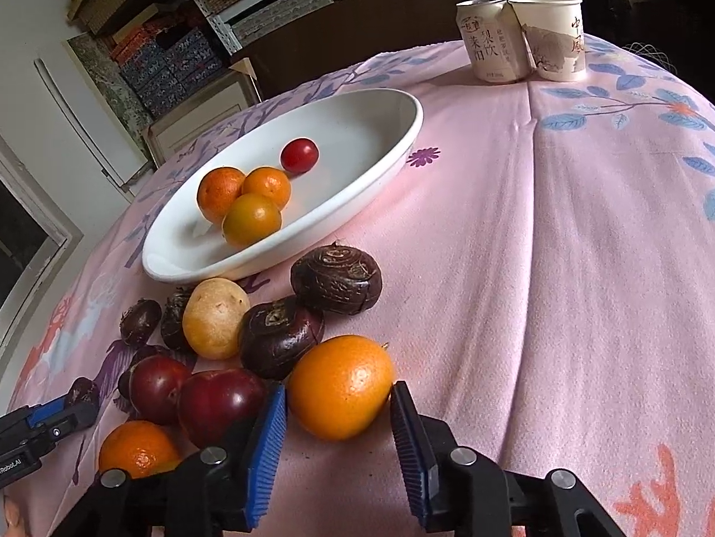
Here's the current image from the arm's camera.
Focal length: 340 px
Input: If the paper cup at pixel (496, 67) were picked up and set down at the orange fruit at pixel (338, 386), which way would it have moved across the image: left or right?
1) right
2) left
Output: 2
Input: If the robot picked up the yellowish fruit at pixel (218, 303), would it need to carry it left or right to reach the paper cup at pixel (496, 67)?
1) right
2) left
Output: 1
Input: In the image, should the orange fruit at pixel (338, 386) move up or down to reach the yellowish fruit at pixel (218, 303)?
1) up
2) down
Output: 1
Input: Considering only width, is the orange fruit at pixel (338, 386) narrow enough to pass between fingers opened to 1.8 centimeters?
1) No
2) Yes
Output: 1
Input: Along the camera's axes, how far is it from the paper cup at pixel (496, 67) to the white plate at pixel (363, 134) in each of left/right, up/down and forward/back?
1) right 13.1 centimeters, down 8.0 centimeters, forward 3.0 centimeters
2) left 13.1 centimeters, up 8.0 centimeters, forward 3.0 centimeters
3) right 13.1 centimeters, up 8.0 centimeters, forward 3.0 centimeters
4) left 13.1 centimeters, down 8.0 centimeters, forward 3.0 centimeters
Output: 4
Input: The paper cup at pixel (496, 67) stays put while the orange fruit at pixel (338, 386) is moved to it. Is that move closer to the camera or farther from the camera?
1) closer
2) farther
Output: 2
Input: quick depth q: does the orange fruit at pixel (338, 386) need to go farther from the cam or closer to the cam to get to the yellowish fruit at pixel (218, 303)?
1) farther
2) closer
Output: 1
